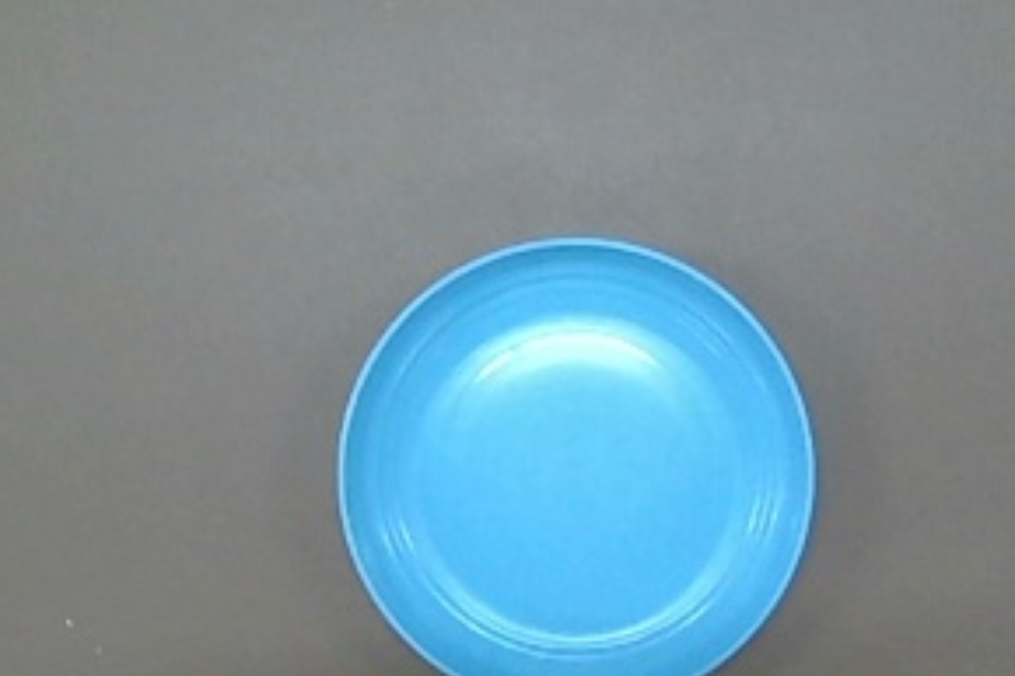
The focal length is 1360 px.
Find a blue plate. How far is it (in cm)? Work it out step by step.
Location: (575, 474)
Edge pixels: (337, 476), (813, 476)
Span in the image = 813 - 337 = 476 px
True span ~ 19.8 cm
Depth = focal length * true span / span in the image = 1360 * 19.8 / 476 = 56.6 cm
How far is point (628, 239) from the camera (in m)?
0.58
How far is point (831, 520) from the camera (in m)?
0.59
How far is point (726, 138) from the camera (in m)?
0.58
